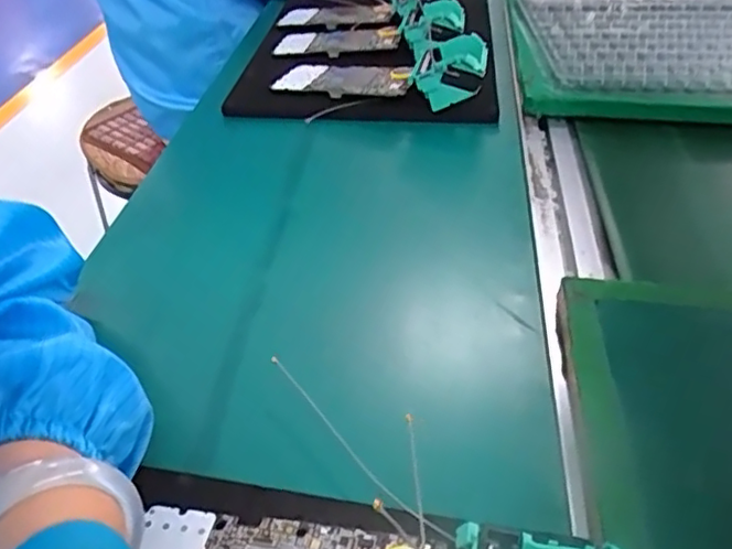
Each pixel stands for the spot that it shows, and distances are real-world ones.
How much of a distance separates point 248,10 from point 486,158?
540 mm

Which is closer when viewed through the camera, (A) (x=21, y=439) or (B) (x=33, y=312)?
(A) (x=21, y=439)

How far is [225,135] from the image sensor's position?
24.80 inches

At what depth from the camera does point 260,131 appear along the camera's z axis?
615 mm

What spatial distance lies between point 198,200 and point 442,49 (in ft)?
0.917

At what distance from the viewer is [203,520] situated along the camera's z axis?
0.267 m

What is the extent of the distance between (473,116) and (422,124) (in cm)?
4.7

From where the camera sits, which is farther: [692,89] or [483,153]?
[692,89]

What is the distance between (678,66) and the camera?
66.2cm

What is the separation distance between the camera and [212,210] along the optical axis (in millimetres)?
651

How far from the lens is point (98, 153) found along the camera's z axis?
1.059m

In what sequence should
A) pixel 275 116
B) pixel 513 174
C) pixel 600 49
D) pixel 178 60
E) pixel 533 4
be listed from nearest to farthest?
pixel 513 174
pixel 275 116
pixel 600 49
pixel 533 4
pixel 178 60

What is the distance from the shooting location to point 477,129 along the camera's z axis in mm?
593

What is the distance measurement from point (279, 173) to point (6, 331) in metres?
0.372

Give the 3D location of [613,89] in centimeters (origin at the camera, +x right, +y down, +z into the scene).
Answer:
(23.3, -17.5, 62.5)

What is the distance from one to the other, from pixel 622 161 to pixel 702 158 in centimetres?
6.5

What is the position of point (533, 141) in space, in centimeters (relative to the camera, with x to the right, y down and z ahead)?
(14.5, -11.6, 57.3)

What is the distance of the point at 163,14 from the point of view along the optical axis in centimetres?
87.2

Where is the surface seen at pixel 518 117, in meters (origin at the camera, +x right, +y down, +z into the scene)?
(0.142, -0.146, 0.610)

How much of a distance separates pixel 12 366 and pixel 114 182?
2.960 ft

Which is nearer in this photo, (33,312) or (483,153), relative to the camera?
(33,312)

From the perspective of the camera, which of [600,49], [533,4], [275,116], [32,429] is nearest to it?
[32,429]

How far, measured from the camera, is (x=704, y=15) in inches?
29.45
